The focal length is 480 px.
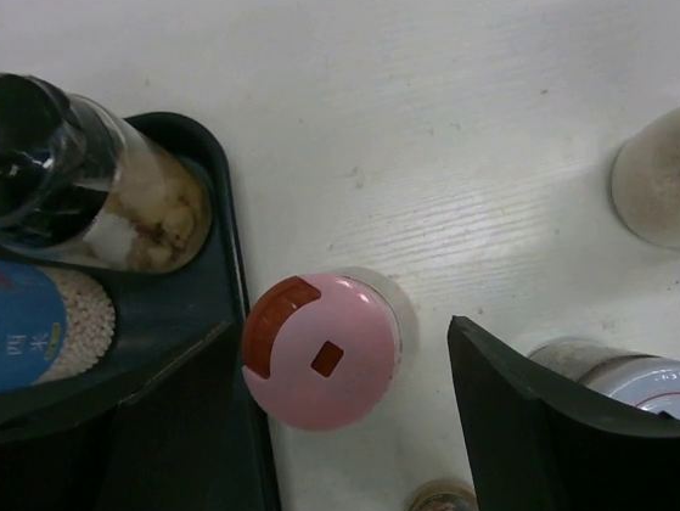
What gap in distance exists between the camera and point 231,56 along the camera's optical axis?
0.889 ft

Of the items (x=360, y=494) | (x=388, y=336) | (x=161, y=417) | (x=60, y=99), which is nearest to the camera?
(x=161, y=417)

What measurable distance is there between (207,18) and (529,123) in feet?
0.62

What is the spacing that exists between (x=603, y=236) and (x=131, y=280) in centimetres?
24.9

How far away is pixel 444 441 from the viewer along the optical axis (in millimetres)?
233

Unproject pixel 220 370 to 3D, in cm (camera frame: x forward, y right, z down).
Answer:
(13.1, -3.3, 3.1)

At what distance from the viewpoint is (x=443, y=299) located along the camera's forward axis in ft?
0.79

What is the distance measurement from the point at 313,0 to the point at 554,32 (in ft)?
0.43

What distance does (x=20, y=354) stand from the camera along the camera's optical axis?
20.0 cm

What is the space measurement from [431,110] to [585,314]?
0.13m

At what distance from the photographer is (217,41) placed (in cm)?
27.3

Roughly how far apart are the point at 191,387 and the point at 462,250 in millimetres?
167

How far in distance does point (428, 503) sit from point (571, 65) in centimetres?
22.8

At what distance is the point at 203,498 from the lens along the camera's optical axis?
0.379 ft

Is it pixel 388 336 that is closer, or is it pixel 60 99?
pixel 388 336

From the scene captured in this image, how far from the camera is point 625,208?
22.0 cm

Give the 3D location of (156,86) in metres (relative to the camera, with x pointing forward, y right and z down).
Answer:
(0.276, -0.104, -0.095)

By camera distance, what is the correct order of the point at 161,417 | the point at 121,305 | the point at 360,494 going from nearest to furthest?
the point at 161,417, the point at 360,494, the point at 121,305

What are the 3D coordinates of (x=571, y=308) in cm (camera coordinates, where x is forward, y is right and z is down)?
(23.1, 11.4, 2.6)

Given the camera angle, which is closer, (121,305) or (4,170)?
(4,170)

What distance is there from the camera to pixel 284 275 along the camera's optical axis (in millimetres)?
253

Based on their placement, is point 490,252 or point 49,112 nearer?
point 49,112

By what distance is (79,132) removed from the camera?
6.43 inches
